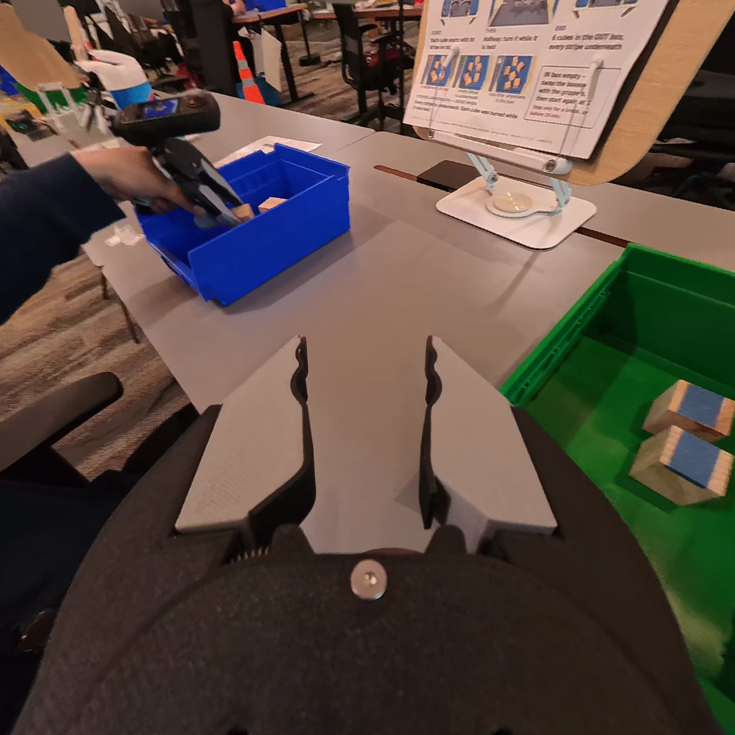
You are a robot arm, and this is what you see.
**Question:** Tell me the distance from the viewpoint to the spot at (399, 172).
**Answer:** 67.9 centimetres

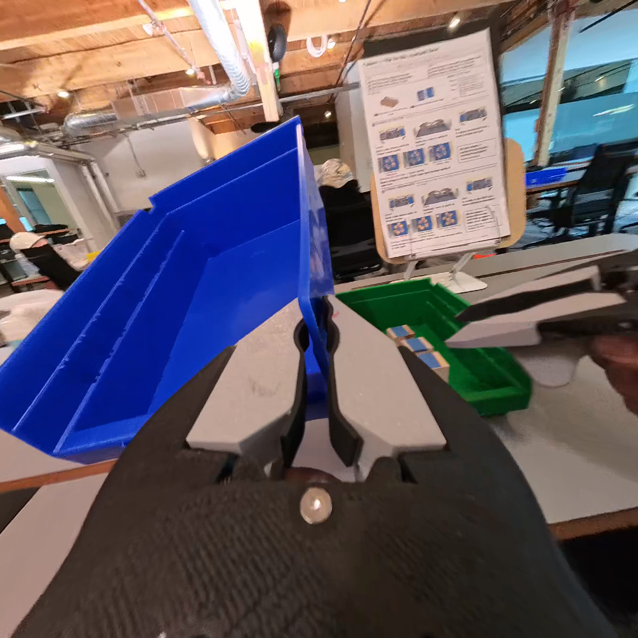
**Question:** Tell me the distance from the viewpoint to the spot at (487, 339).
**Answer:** 19.3 centimetres

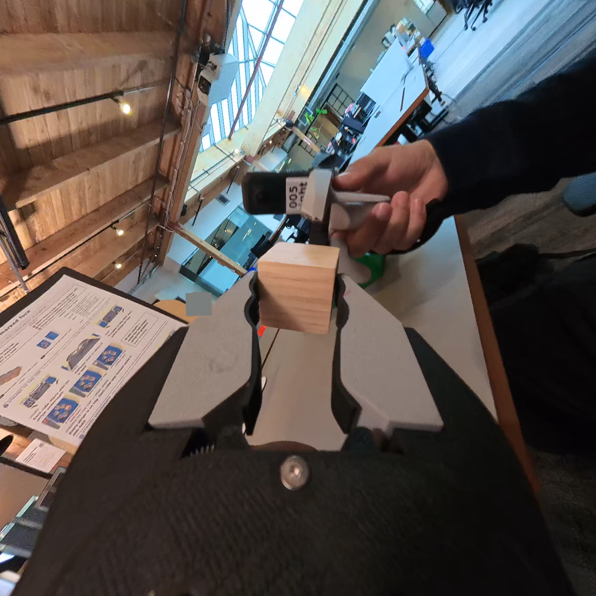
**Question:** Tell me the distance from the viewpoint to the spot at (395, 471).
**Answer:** 5.0 centimetres

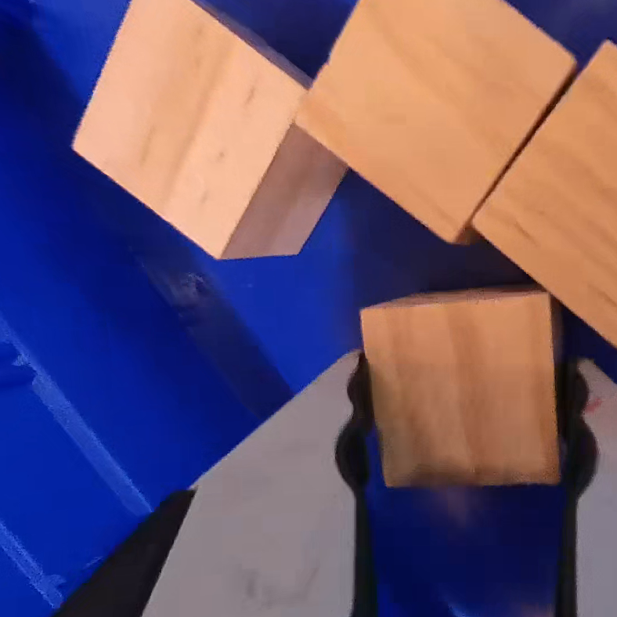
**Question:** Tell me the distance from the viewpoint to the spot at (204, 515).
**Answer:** 9.1 centimetres

